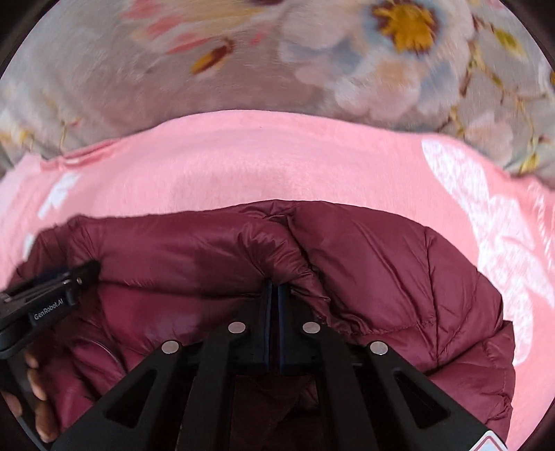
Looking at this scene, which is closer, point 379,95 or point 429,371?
point 429,371

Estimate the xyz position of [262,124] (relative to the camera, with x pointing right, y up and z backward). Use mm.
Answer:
(-17, 113, -204)

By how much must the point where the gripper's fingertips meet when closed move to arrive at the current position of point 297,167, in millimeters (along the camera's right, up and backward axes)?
(14, 89, -38)

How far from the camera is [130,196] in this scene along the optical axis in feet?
0.53

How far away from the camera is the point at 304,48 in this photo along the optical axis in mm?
146

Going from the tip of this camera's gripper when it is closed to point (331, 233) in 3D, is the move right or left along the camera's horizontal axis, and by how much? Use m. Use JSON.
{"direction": "right", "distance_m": 0.025}

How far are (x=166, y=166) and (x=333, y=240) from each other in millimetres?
162

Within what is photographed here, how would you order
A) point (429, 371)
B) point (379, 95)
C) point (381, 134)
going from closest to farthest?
point (429, 371)
point (379, 95)
point (381, 134)

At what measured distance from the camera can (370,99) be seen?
0.19 meters

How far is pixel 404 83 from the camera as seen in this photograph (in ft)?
0.53

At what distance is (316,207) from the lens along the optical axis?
0.12 metres

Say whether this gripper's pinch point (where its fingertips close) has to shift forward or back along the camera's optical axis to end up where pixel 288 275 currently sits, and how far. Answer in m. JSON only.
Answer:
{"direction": "back", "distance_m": 0.026}

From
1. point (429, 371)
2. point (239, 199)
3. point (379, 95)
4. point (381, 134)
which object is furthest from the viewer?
point (381, 134)

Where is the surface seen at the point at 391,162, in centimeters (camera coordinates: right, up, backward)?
(11.1, 6.9, -18.5)

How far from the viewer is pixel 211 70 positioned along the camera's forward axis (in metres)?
0.16

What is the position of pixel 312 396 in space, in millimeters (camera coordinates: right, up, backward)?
(15, -75, -77)

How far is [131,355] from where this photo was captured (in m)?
0.10

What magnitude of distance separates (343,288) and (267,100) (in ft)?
0.70

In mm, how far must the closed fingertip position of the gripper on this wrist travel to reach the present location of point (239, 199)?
70

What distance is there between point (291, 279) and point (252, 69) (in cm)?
20.1

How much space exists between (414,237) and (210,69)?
0.23m

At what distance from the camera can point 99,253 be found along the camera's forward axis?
0.12 meters

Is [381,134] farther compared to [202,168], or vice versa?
[381,134]

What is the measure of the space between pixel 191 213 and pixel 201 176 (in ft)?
0.16

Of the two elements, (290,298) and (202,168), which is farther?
(202,168)

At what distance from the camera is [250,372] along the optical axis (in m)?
0.06
